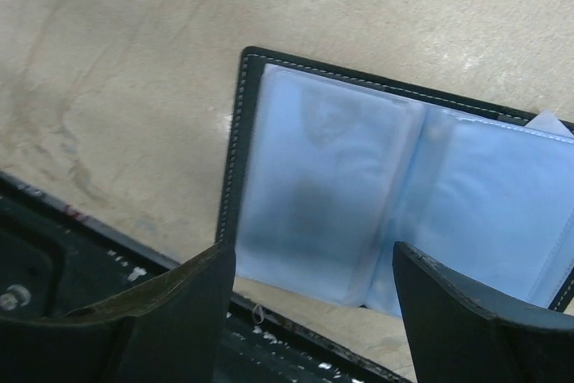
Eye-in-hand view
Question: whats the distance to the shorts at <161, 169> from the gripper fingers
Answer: I can't see the shorts here.

Question: Find the card holder. Give the pixel, then the depth in centimeters.
Answer: <423, 178>, 14.0 cm

